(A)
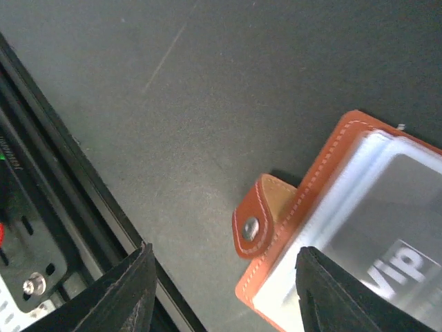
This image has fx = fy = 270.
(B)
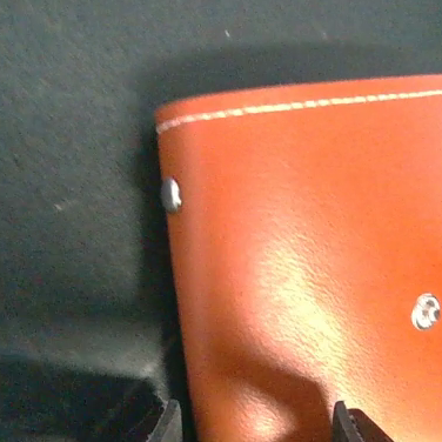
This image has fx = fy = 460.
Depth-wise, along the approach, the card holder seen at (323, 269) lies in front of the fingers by 11 mm.
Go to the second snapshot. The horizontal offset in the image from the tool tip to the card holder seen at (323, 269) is 13 mm to the right.
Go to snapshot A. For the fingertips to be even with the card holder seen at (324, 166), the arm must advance 34 mm.
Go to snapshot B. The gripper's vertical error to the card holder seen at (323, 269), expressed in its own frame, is 32 mm up.
